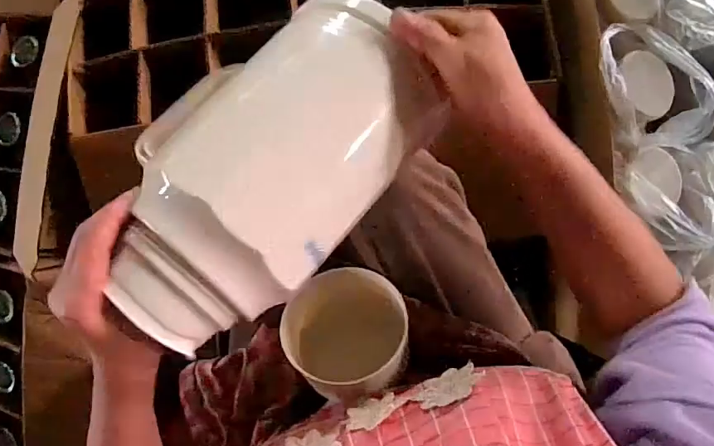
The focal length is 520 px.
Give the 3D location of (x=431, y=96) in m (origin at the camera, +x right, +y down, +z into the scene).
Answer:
(0.054, -0.089, 0.355)

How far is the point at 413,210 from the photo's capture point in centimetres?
41.7

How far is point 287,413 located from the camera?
0.439 m

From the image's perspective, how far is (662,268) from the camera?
32.0 centimetres

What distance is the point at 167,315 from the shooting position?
0.922 ft

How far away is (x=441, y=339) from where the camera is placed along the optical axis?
42.4 cm

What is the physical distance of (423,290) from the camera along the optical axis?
420 mm

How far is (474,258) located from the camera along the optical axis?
1.414 ft

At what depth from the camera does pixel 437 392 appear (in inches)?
11.94

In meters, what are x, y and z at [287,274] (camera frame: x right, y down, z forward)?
(-0.040, 0.031, 0.300)

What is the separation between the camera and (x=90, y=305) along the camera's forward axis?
0.266 m
